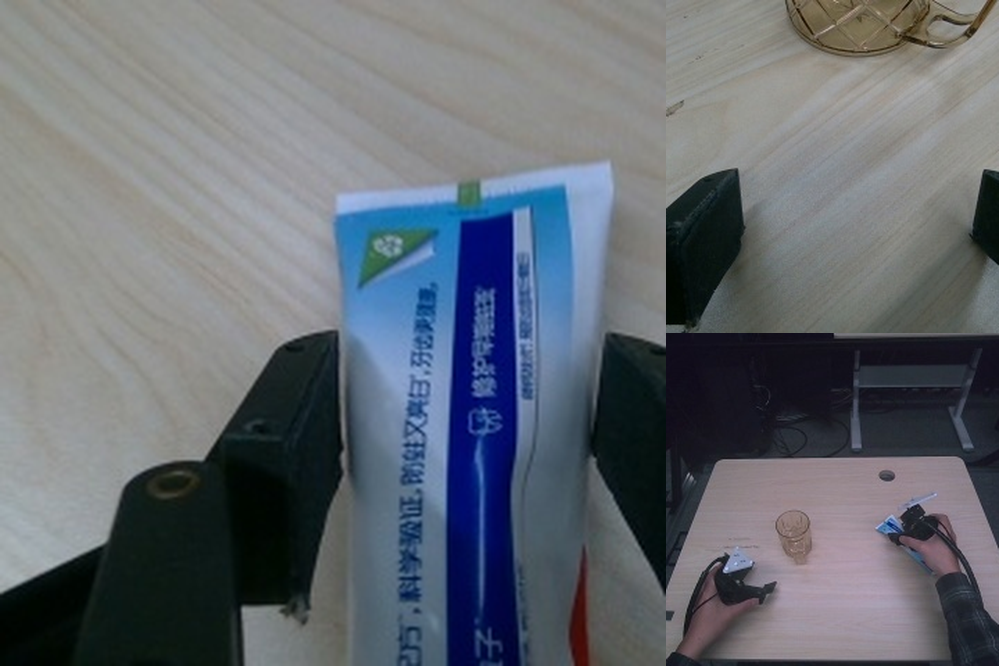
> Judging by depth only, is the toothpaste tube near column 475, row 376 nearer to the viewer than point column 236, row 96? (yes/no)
yes
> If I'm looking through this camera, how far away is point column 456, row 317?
It's roughly 90 mm from the lens.
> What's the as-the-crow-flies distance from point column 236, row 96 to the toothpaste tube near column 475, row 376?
Around 109 mm, point to point.
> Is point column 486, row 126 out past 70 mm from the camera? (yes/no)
yes
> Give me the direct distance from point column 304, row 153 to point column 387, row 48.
About 39 mm, straight-line.
